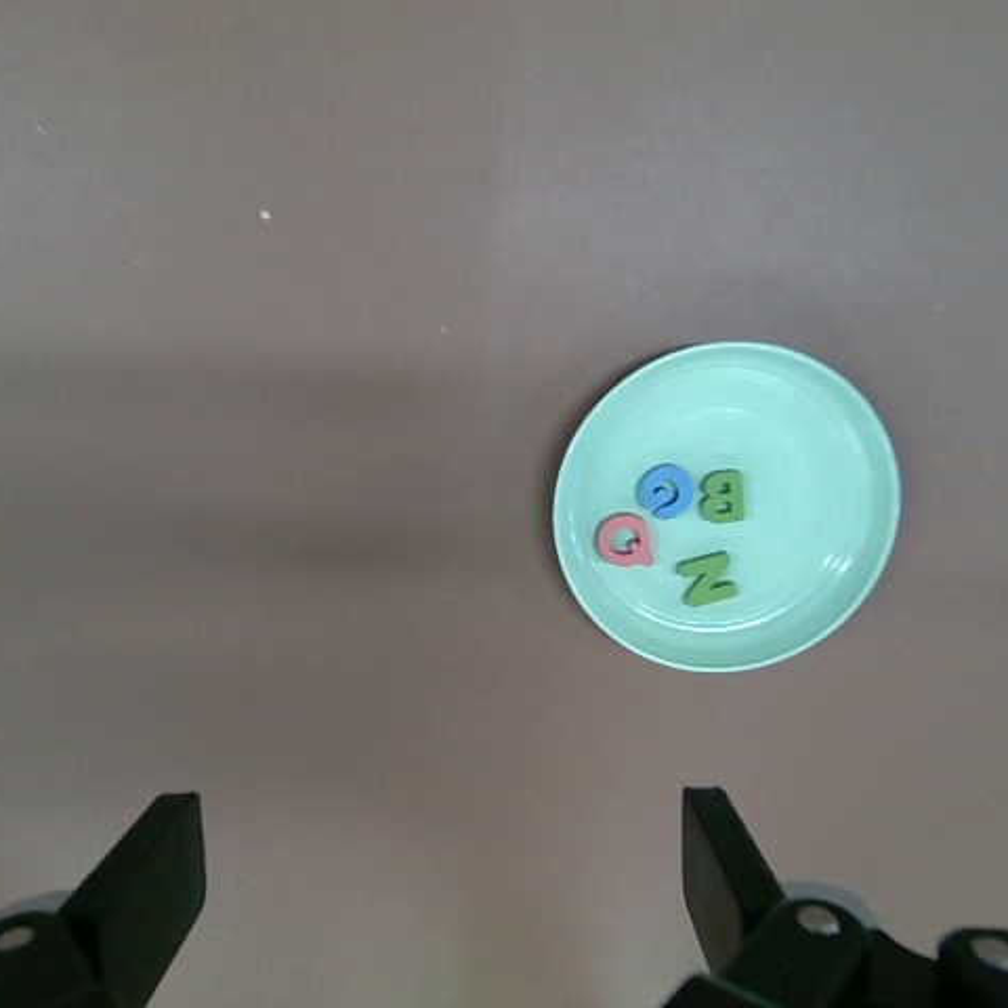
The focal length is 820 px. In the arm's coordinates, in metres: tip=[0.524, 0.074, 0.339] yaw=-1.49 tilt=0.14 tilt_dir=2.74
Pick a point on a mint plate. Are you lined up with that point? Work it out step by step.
Mint plate: pixel (828, 526)
Where the gripper would land: (510, 470)
Error right in the image ≈ 0.191 m
Error up in the image ≈ -0.033 m
Image right, in the arm's axes = (cos(yaw), sin(yaw)) = (cos(-1.49), sin(-1.49)) = (0.081, -0.997)
Image up, in the arm's axes = (-sin(yaw), cos(yaw)) = (0.997, 0.081)
Move = error right × image right + error up × image up = 0.191 × (0.081, -0.997) + (-0.033) × (0.997, 0.081) = (-0.017, -0.193) m
Target = tip + move = (0.524, 0.074) + (-0.017, -0.193) = (0.507, -0.119) m
Length of the move = √((-0.017)² + (-0.193)²) = 0.194 m
Lined up (within 0.02 m)? 0.194 ≥ 0.02, so no
